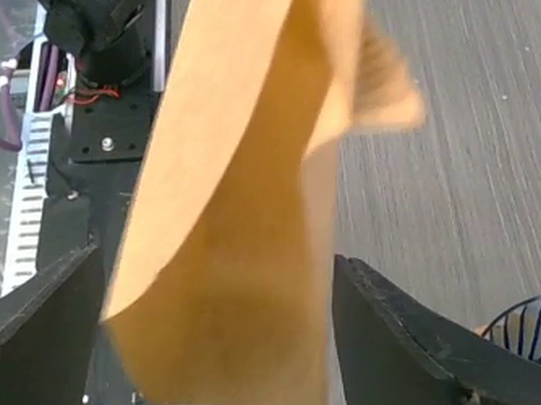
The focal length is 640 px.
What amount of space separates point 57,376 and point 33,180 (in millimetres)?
450

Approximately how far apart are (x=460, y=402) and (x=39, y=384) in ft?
0.210

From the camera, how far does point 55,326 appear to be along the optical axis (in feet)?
0.354

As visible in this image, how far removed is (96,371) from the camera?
0.461 m

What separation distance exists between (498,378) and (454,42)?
1.746 ft

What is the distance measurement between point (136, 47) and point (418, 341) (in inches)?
18.93

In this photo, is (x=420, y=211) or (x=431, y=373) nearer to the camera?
(x=431, y=373)

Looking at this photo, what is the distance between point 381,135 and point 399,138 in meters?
0.015

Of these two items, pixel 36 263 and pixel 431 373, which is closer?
pixel 431 373

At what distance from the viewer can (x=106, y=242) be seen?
1.644 feet

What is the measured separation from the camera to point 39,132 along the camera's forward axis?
21.53 inches

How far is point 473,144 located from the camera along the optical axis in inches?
20.75

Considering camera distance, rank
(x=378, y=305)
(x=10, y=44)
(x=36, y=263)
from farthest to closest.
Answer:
(x=10, y=44) → (x=36, y=263) → (x=378, y=305)

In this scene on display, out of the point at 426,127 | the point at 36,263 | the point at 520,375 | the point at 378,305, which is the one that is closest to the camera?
the point at 520,375

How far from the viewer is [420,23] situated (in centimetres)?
57.9

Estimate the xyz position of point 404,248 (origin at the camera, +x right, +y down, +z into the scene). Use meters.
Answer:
(0.101, 0.035, 0.492)

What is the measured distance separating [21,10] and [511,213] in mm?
485

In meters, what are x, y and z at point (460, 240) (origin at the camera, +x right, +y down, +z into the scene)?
(0.144, 0.029, 0.494)

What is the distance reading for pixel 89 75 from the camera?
0.529 meters

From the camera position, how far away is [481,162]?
520mm

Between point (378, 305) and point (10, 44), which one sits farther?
point (10, 44)

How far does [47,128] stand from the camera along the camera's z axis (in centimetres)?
54.7

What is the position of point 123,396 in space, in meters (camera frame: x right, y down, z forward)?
(-0.106, 0.140, 0.454)
